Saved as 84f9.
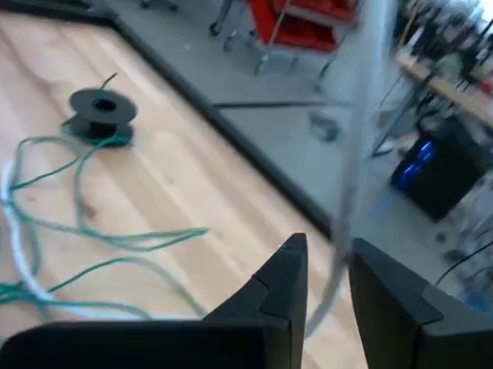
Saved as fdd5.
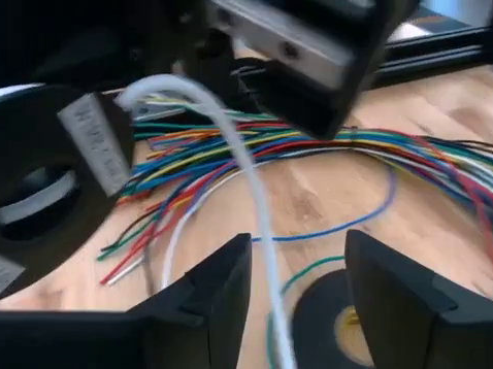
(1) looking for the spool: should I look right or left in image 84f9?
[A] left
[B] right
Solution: A
